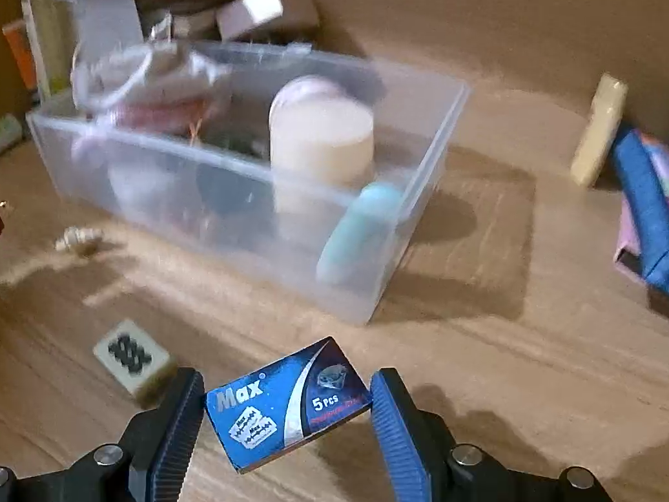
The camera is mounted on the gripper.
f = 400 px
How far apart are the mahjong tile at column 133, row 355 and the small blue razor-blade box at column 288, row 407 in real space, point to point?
8.4 cm
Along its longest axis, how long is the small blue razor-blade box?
4.6 cm
